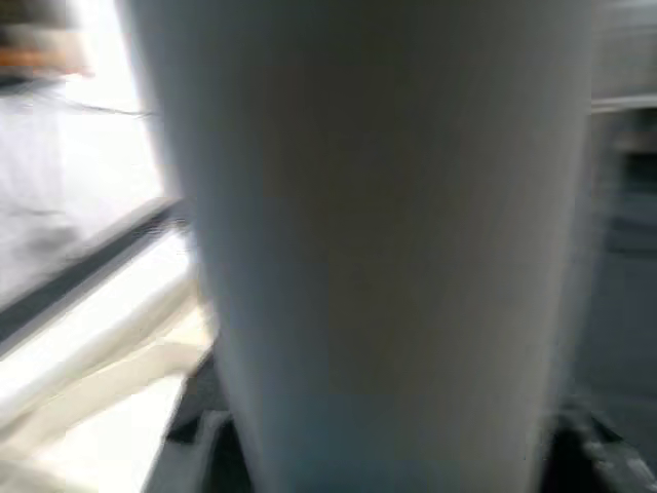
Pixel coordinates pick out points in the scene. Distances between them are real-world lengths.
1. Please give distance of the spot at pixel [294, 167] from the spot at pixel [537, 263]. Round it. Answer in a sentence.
The distance separating the spot at pixel [294, 167] and the spot at pixel [537, 263] is roughly 3 cm.
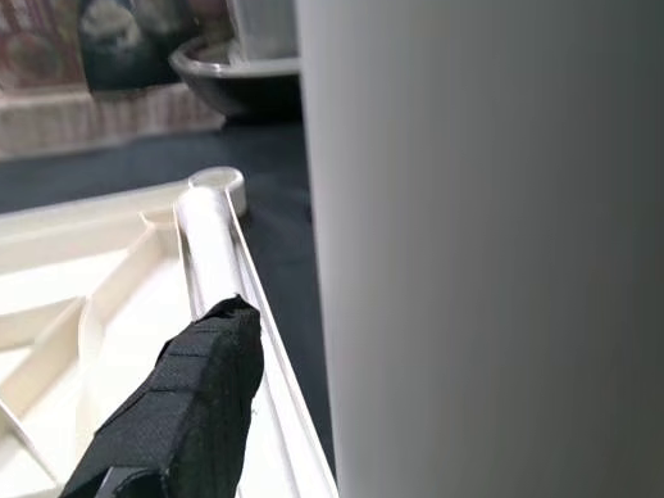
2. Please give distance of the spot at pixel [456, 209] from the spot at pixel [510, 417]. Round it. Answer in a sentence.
The distance separating the spot at pixel [456, 209] and the spot at pixel [510, 417] is roughly 3 cm.
